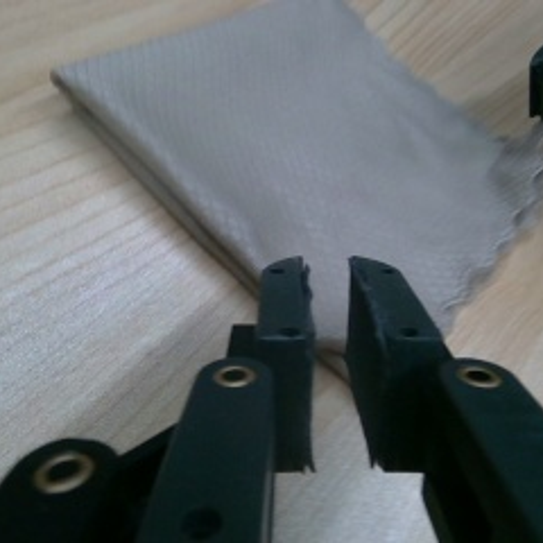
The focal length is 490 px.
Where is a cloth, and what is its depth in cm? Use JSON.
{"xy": [306, 154], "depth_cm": 16.2}
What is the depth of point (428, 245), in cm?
15.7
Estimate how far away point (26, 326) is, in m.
0.11
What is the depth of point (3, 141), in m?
0.13
